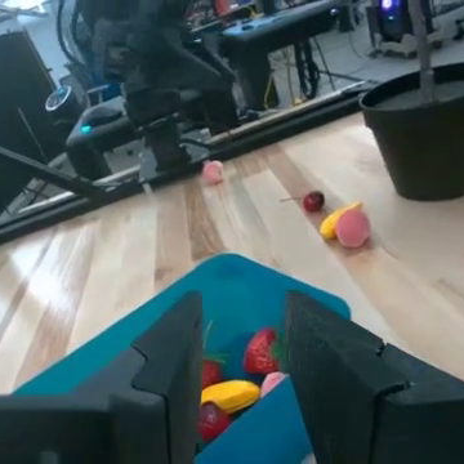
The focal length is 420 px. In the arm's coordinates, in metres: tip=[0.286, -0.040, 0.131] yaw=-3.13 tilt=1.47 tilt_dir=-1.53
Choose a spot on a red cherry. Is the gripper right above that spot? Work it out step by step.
Red cherry: pixel (315, 199)
Spot straight below the gripper: below the picture
Offset right in the picture: about 0.075 m
Offset up in the picture: about 0.334 m
Picture right, in the arm's axes = (cos(yaw), sin(yaw)) = (cos(-3.13), sin(-3.13)) = (-1.000, -0.012)
Picture up, in the arm's axes = (-sin(yaw), cos(yaw)) = (0.012, -1.000)
Move = offset right * picture right + offset up * picture up = 0.075 * (-1.000, -0.012) + 0.334 * (0.012, -1.000) = (-0.071, -0.335) m
Goal = tip + move = (0.286, -0.040) + (-0.071, -0.335) = (0.215, -0.375) m
Length of the move = sqrt((-0.071)^2 + (-0.335)^2) = 0.342 m
Lined up (within 0.02 m)? 0.342 >= 0.02, so no
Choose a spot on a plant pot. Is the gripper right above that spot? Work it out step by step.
Plant pot: pixel (436, 137)
Spot straight below the gripper: below the picture
Offset right in the picture: about 0.174 m
Offset up in the picture: about 0.266 m
Picture right, in the arm's axes = (cos(yaw), sin(yaw)) = (cos(-3.13), sin(-3.13)) = (-1.000, -0.012)
Picture up, in the arm's axes = (-sin(yaw), cos(yaw)) = (0.012, -1.000)
Move = offset right * picture right + offset up * picture up = 0.174 * (-1.000, -0.012) + 0.266 * (0.012, -1.000) = (-0.171, -0.268) m
Goal = tip + move = (0.286, -0.040) + (-0.171, -0.268) = (0.115, -0.308) m
Length of the move = sqrt((-0.171)^2 + (-0.268)^2) = 0.318 m
Lined up (within 0.02 m)? 0.318 >= 0.02, so no
